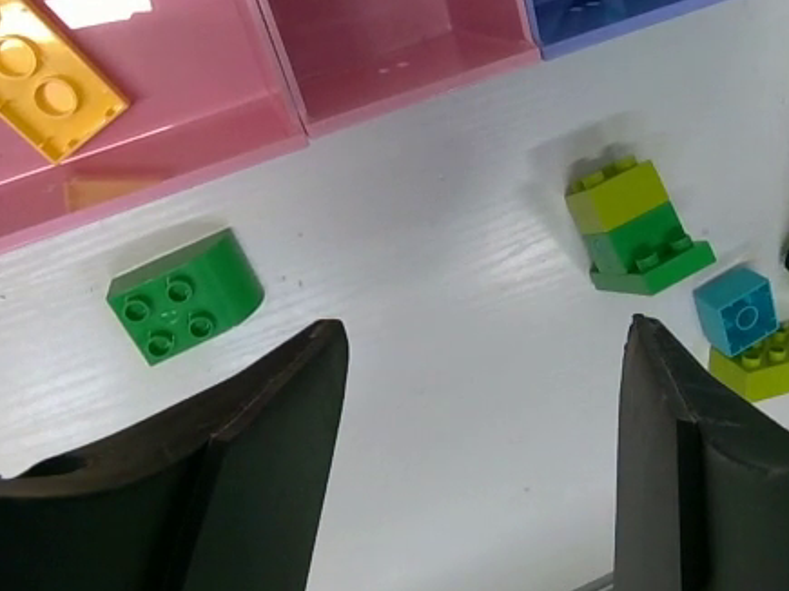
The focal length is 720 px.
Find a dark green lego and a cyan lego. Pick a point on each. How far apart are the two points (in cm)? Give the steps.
Dark green lego: pixel (185, 298), depth ≈ 26.0 cm
Cyan lego: pixel (735, 303), depth ≈ 35.4 cm
Gap in the image plane ≈ 23.5 cm
Depth gap = 35.4 - 26.0 = 9.4 cm
Distance = sqrt(gap in the image plane^2 + depth gap^2) = sqrt(23.5^2 + 9.4^2) = 25.3 cm
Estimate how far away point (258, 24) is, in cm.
19.1
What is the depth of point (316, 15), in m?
0.258
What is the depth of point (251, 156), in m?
0.199
